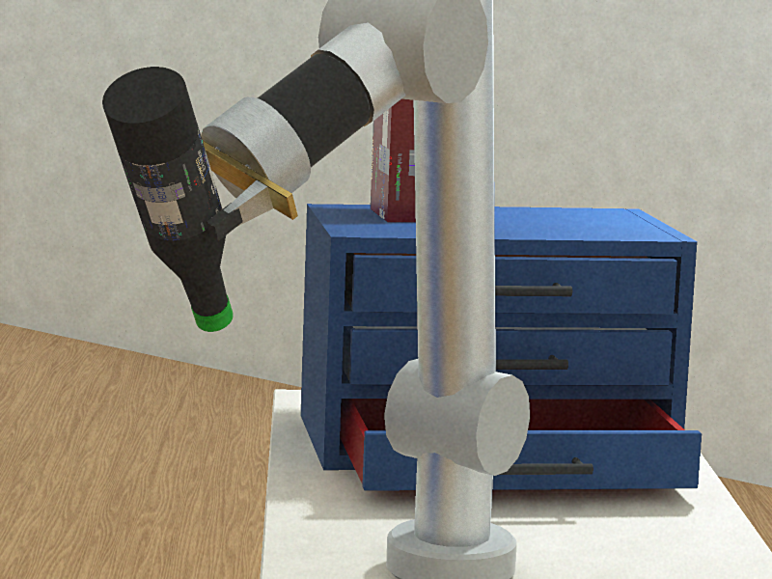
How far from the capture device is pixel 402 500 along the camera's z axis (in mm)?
2088

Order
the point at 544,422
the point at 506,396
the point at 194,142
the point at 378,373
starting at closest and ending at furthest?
the point at 194,142 < the point at 506,396 < the point at 378,373 < the point at 544,422

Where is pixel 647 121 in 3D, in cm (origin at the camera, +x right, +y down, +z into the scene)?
(62.2, -40.1, 476.0)

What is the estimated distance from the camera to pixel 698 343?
15.606ft

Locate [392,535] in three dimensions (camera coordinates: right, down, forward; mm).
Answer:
(6, 228, 1857)

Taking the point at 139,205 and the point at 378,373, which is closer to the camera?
the point at 139,205

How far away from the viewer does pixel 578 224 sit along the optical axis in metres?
2.296

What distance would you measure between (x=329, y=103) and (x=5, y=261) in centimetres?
475.0

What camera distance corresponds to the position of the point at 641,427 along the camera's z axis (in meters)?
2.288

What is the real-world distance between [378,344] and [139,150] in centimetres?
79.3

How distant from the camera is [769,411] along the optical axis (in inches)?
183.85

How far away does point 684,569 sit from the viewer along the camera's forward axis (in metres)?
1.899

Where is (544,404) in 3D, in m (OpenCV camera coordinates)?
(0.184, 0.134, 2.320)

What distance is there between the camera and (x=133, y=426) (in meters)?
5.024

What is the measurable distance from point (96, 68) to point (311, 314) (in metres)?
3.619

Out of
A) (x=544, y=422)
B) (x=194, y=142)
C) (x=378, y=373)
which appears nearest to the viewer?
(x=194, y=142)

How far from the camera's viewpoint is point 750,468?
4719 millimetres

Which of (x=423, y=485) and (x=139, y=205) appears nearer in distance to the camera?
(x=139, y=205)

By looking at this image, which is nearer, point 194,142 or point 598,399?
point 194,142

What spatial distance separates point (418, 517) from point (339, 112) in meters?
0.484

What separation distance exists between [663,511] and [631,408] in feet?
0.863

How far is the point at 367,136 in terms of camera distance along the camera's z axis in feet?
17.235

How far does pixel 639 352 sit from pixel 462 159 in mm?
539
